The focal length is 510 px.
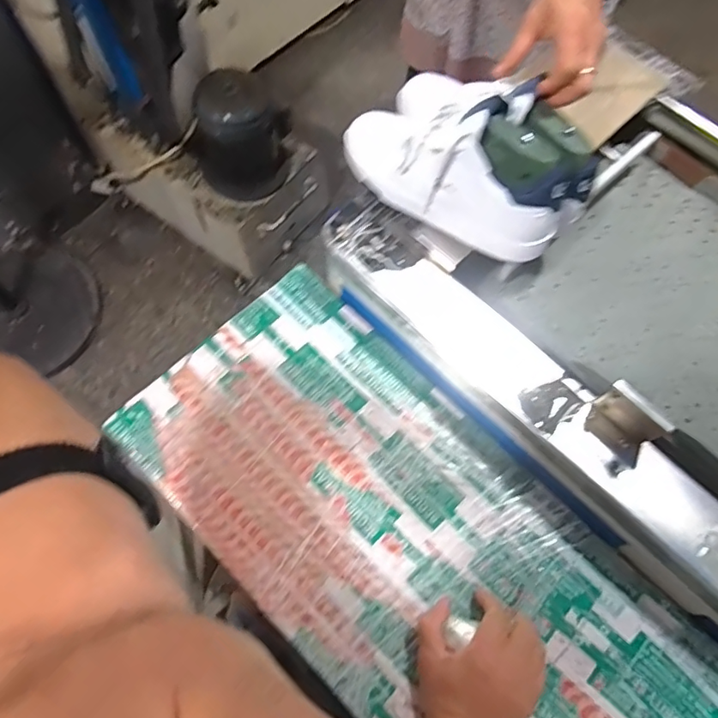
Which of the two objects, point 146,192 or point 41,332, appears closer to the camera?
point 41,332

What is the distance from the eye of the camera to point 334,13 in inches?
72.52

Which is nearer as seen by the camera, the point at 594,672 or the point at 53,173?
the point at 594,672

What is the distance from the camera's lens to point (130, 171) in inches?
53.25

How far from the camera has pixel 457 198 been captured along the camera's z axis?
1.864 ft

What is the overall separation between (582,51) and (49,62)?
1097mm

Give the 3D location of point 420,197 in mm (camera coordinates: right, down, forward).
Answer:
(69, -181, 587)

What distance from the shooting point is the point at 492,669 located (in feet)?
1.53

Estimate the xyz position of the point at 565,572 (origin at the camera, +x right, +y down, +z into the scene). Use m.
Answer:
(0.227, 0.235, 0.561)

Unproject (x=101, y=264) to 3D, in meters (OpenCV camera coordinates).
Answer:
(-0.740, -0.269, 1.480)

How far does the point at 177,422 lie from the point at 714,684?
64.3 centimetres

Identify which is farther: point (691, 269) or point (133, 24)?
point (133, 24)

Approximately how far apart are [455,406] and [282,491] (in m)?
0.23

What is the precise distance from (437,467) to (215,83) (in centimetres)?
93.5

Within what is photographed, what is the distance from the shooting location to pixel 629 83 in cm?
74.9

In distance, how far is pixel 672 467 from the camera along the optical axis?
534mm

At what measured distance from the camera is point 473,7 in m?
0.97

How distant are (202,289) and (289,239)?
0.29m

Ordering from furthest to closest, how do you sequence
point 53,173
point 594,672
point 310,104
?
1. point 310,104
2. point 53,173
3. point 594,672

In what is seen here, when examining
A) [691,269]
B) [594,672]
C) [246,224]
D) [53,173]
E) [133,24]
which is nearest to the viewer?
[594,672]

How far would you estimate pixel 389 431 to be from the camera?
61.3cm

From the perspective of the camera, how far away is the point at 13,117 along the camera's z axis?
1.27 metres

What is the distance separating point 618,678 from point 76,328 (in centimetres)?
139.0
